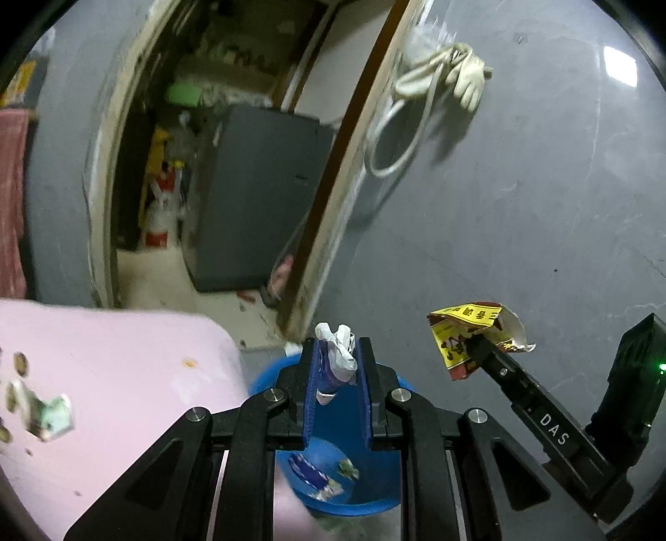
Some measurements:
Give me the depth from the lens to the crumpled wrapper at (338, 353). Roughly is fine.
approximately 4 in
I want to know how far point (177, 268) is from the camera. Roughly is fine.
approximately 46 in
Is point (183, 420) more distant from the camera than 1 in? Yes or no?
yes
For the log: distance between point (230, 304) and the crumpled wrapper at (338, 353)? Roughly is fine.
approximately 44 in
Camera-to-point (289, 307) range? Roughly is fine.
approximately 40 in
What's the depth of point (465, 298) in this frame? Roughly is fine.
approximately 23 in
